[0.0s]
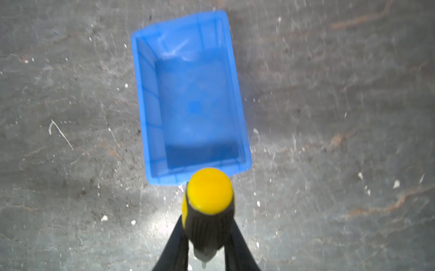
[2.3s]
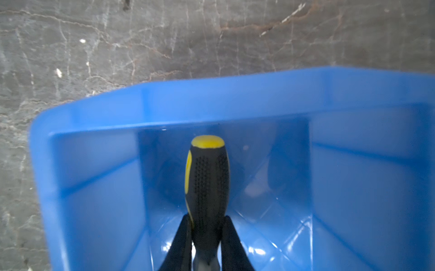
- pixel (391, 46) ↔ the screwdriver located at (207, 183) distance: 5.7 inches
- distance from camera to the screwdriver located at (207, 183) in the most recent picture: 2.7 inches
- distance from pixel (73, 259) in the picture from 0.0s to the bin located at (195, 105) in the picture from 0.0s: 12.5 inches
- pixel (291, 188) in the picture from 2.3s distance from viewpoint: 4.1 inches
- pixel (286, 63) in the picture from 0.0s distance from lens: 9.5 inches
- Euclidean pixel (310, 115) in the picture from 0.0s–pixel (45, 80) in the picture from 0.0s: 18.4 inches
